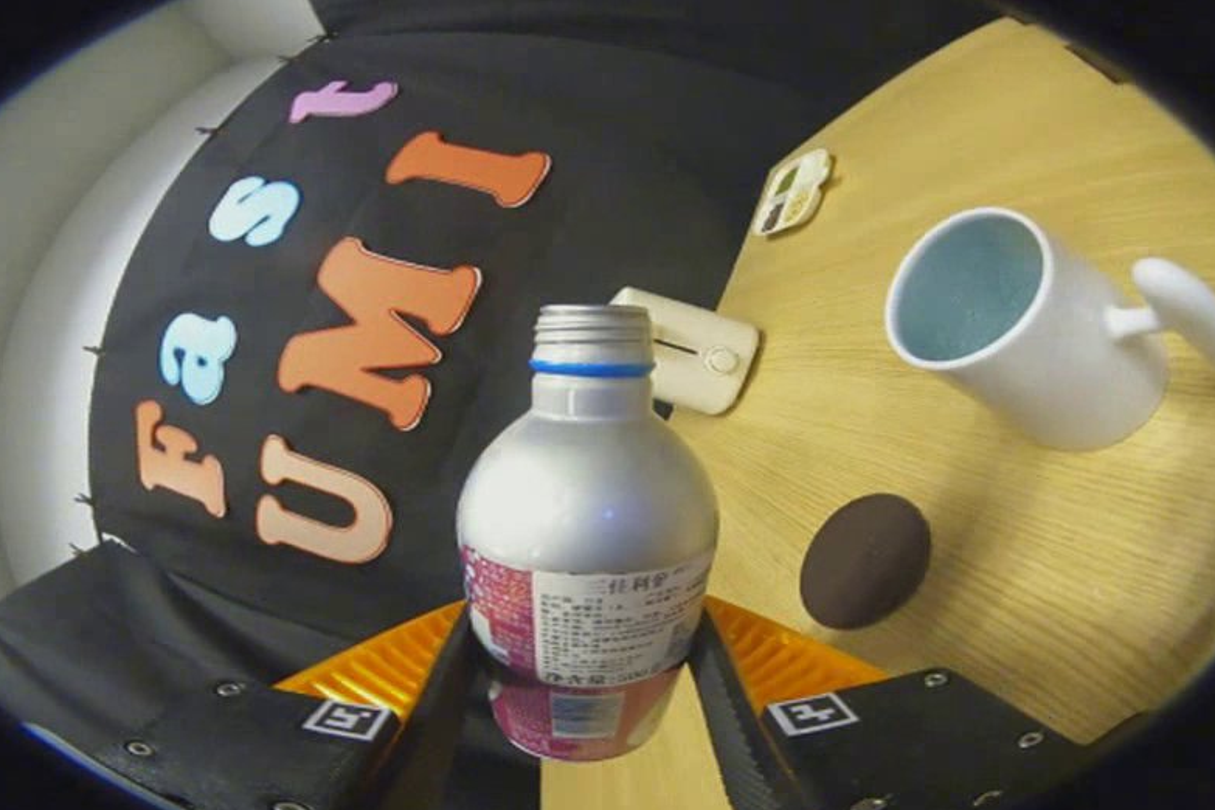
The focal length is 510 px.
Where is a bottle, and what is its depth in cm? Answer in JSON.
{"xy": [587, 533], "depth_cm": 9.9}
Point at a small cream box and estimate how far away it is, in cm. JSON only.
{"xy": [700, 362], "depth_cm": 49.4}
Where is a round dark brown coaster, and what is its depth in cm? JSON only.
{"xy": [865, 560], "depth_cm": 26.5}
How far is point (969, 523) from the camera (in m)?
0.199
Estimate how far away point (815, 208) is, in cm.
46.0
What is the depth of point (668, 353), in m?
0.496
